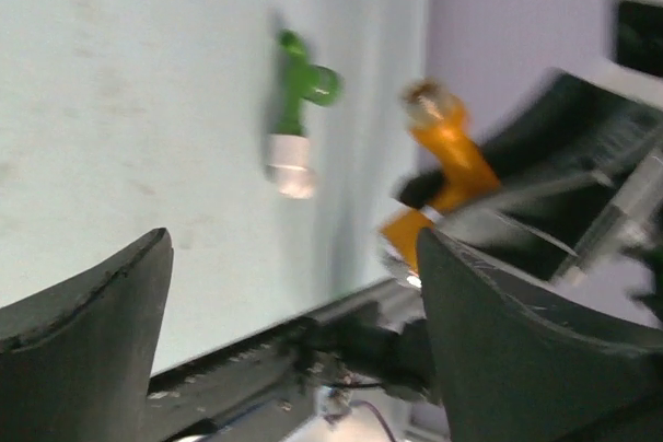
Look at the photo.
False or true: from the camera, it is false that the white elbow fitting located at (294, 177) is right of the orange faucet located at (437, 112)?
Answer: True
If a tool must reach the orange faucet located at (437, 112) from the side facing the white elbow fitting located at (294, 177), is that left or right, from the camera's view?
Answer: Left
